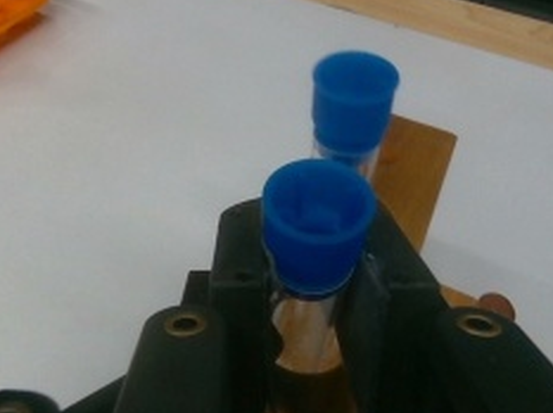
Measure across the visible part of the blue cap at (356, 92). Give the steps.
Actual size ≈ 1.5 cm
Edges: (356, 53), (356, 153)
Apparent size = 153 − 53 = 100 px
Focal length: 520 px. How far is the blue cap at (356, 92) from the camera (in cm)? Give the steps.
Distance = focal length × actual size / apparent size = 520 × 1.5 / 100 = 7.8 cm
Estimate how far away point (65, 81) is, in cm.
29.4
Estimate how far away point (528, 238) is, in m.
0.231
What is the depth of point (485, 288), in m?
0.214
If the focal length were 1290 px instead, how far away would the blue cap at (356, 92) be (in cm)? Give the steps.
Distance = focal length × actual size / apparent size = 1290 × 1.5 / 100 = 19.4 cm
